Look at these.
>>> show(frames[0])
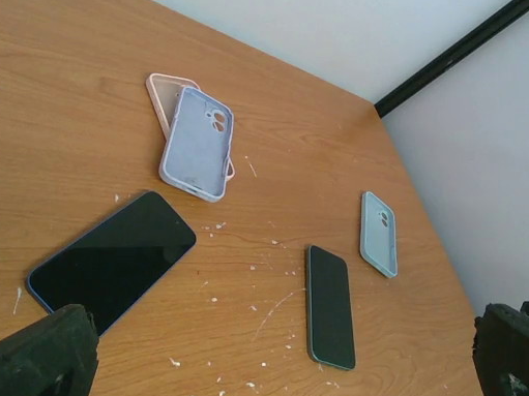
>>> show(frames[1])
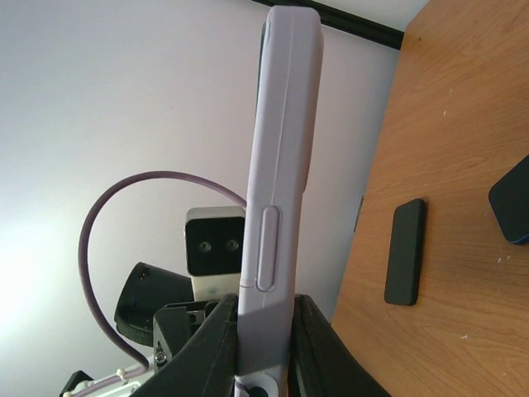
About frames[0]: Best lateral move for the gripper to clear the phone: right.
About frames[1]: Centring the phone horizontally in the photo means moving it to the left.
